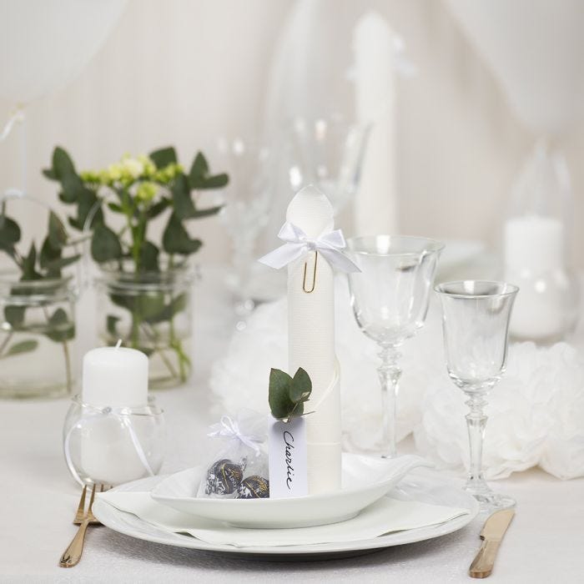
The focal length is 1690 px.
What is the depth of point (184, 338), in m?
1.68
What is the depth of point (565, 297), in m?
1.86
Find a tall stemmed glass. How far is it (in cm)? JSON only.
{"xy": [477, 360], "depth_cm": 121.4}
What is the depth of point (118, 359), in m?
1.30
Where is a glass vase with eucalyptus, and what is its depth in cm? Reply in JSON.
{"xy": [143, 249], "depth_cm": 165.5}
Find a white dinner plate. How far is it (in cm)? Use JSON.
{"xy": [407, 492], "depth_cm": 123.2}
